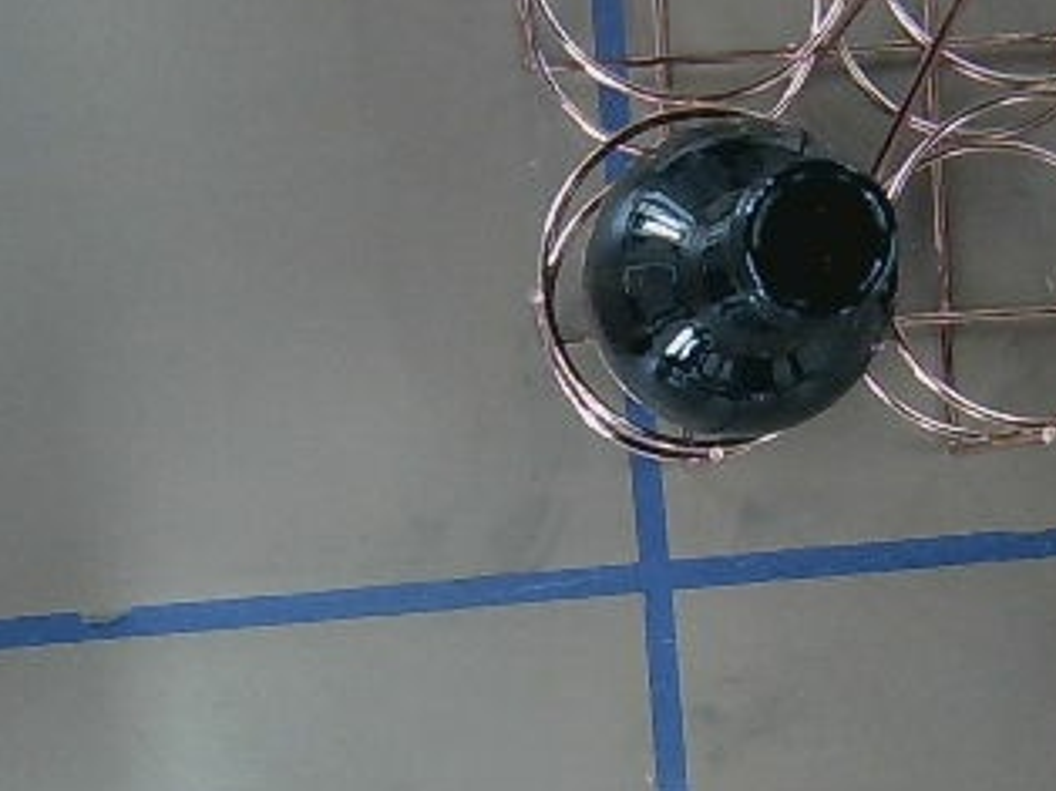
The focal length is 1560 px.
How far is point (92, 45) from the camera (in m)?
0.51
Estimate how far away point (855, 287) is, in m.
0.26
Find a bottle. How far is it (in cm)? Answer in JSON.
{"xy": [744, 247], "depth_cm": 26.0}
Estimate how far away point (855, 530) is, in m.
0.52
